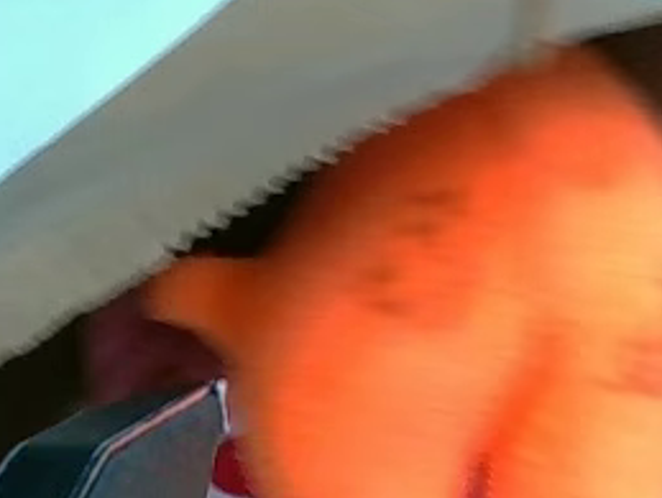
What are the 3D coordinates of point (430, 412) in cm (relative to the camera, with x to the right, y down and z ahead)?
(1.4, 2.4, 14.7)

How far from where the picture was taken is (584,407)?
0.152 metres

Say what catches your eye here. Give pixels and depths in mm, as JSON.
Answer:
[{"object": "plain orange blob-shaped plush toy", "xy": [502, 348], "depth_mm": 150}]

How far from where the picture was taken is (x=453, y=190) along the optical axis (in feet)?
0.509

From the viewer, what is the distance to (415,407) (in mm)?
146

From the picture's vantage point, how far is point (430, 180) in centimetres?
15.7

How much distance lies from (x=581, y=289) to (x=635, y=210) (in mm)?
16

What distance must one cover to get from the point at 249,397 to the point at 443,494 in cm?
3.2

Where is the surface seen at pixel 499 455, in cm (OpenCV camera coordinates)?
(2.6, 3.2, 15.6)

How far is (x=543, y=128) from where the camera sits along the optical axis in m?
0.160

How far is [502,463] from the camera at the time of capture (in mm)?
155

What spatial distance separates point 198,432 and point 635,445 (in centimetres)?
8.1

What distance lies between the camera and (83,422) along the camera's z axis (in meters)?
0.087

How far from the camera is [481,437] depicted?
152mm
